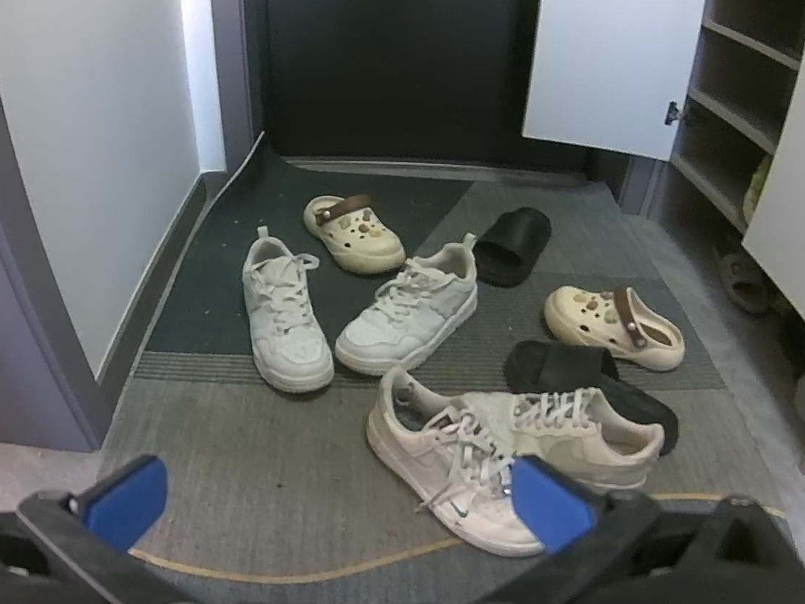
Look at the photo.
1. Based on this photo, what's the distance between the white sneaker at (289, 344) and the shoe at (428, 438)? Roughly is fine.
About 25 cm, straight-line.
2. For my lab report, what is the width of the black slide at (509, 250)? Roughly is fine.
I'd put it at 11 cm.
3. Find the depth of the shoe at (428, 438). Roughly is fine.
I'd estimate 57 cm.
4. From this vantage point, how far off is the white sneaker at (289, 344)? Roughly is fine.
Depth: 72 cm.
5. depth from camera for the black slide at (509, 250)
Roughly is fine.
About 94 cm from the camera.
